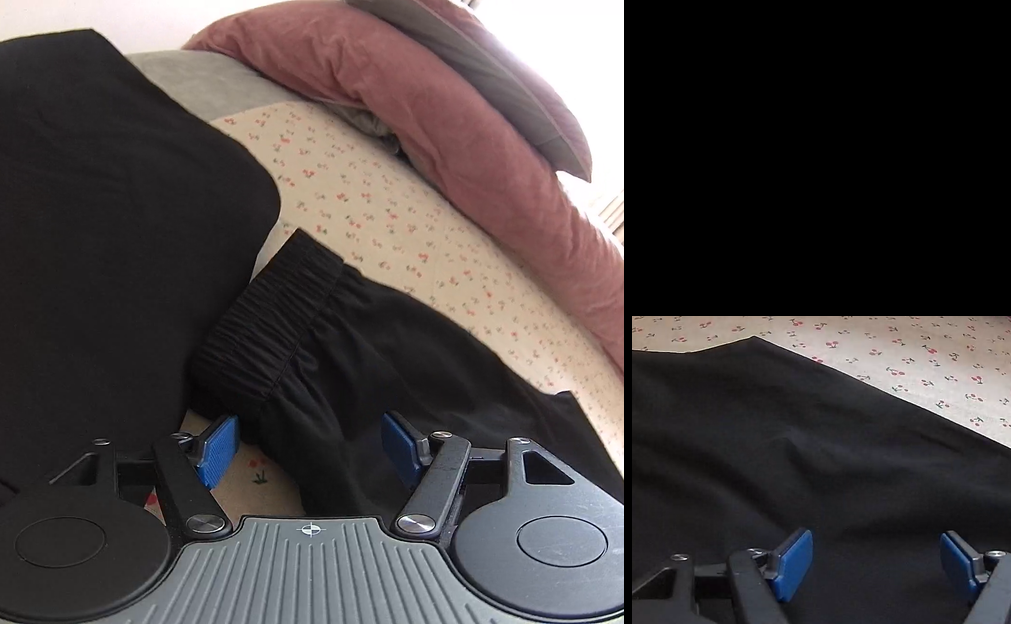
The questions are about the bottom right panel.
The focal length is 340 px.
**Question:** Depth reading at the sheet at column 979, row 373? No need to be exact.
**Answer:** 33 centimetres.

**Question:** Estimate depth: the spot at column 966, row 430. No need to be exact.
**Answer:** 25 centimetres.

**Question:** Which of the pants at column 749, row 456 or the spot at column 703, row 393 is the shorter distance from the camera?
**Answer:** The pants at column 749, row 456.

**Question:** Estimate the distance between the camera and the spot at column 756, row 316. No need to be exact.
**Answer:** 38 centimetres.

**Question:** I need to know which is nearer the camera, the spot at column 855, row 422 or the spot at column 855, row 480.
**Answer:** The spot at column 855, row 480.

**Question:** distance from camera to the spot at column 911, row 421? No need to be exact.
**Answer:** 25 centimetres.

